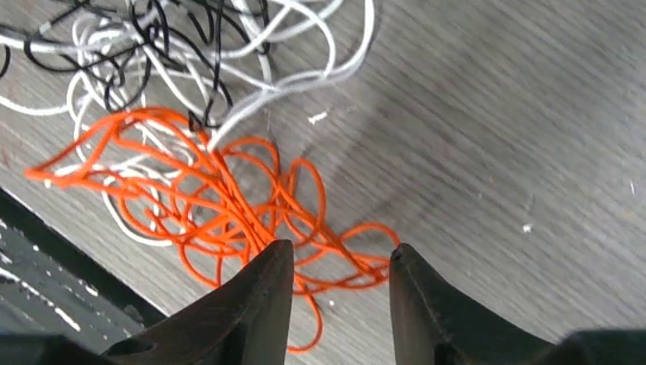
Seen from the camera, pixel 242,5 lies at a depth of 0.16 meters.
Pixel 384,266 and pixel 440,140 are 0.05 meters apart.
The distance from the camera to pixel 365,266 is 0.19 meters.
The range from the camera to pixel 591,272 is 0.16 meters.
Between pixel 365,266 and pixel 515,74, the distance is 0.08 meters.
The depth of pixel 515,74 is 0.15 meters.
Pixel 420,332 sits 0.08 meters from the camera.
